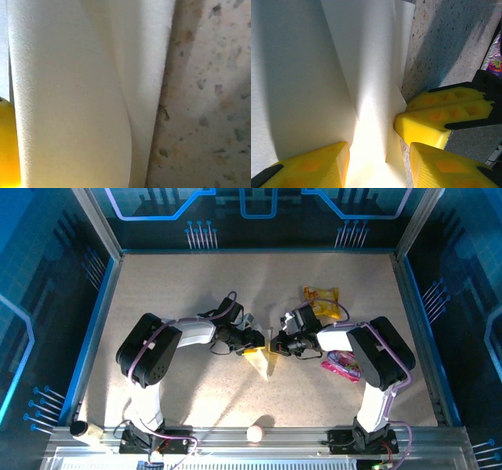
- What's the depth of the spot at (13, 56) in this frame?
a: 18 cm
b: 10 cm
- b
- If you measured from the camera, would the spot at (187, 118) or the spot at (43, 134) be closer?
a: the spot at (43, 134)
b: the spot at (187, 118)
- b
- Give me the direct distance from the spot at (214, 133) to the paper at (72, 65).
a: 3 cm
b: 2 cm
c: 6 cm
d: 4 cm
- d
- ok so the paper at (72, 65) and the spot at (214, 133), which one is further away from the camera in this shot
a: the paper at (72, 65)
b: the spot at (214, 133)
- a
